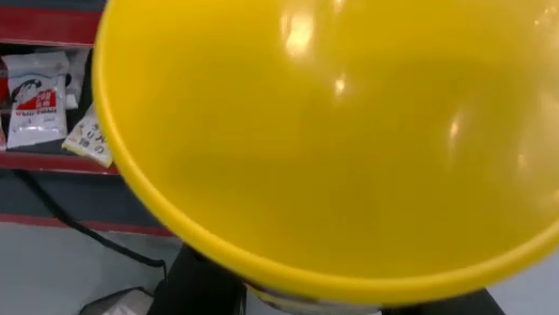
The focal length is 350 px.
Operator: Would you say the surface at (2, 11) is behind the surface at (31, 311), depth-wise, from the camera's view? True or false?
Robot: False
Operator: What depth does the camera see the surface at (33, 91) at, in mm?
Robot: 788 mm
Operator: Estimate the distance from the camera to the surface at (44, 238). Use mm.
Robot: 1168 mm
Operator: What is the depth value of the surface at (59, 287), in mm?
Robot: 1118 mm
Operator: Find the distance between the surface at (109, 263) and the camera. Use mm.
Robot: 1142 mm
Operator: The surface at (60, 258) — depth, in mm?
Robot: 1147 mm
